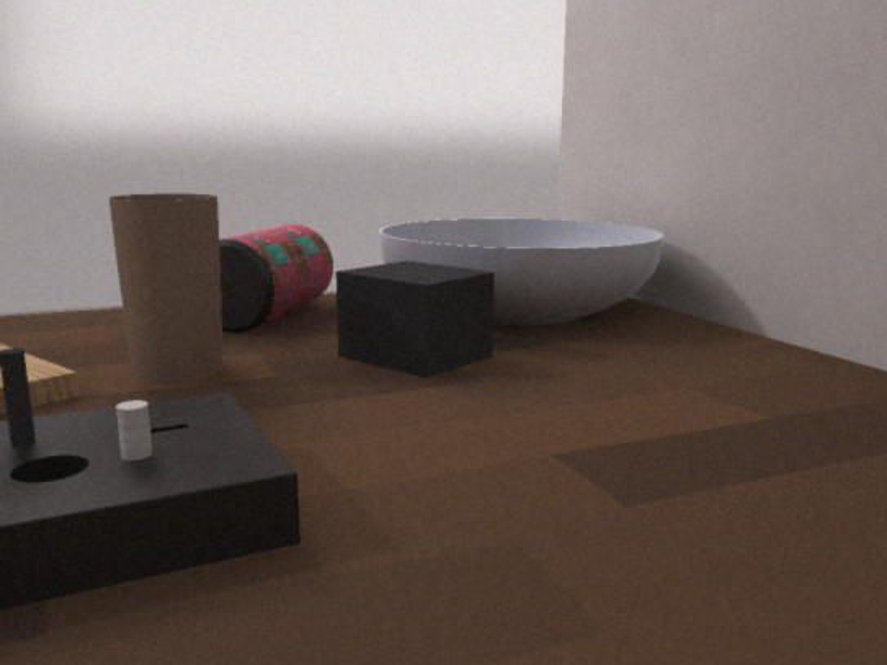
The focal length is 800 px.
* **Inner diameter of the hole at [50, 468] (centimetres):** 2.4
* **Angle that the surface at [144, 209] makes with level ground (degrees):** 89
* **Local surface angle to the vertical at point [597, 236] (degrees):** 8
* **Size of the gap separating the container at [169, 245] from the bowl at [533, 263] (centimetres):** 14.1
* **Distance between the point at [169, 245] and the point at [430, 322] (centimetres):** 14.7
